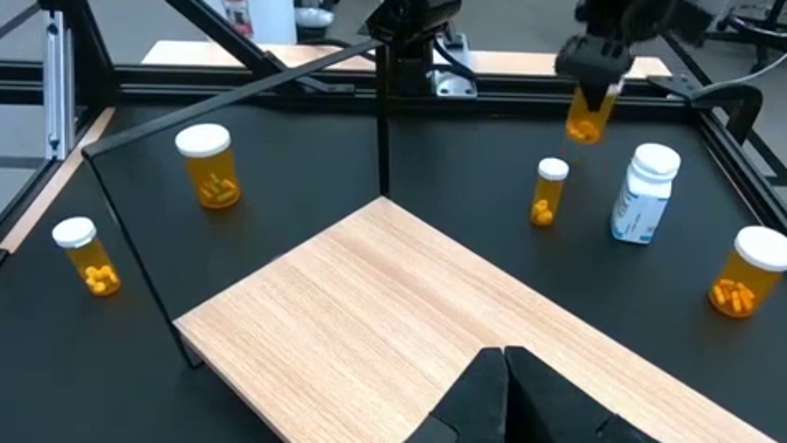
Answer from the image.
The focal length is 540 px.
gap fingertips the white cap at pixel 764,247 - 38.8 cm
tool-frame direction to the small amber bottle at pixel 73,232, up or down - down
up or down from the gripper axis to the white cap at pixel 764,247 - down
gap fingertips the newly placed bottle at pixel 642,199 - 40.8 cm
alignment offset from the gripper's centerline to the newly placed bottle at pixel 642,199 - 15.9 cm to the right, 4.8 cm down
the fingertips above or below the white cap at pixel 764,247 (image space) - below
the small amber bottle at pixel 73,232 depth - 39.0 cm
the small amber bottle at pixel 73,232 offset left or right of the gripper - 28.9 cm to the left
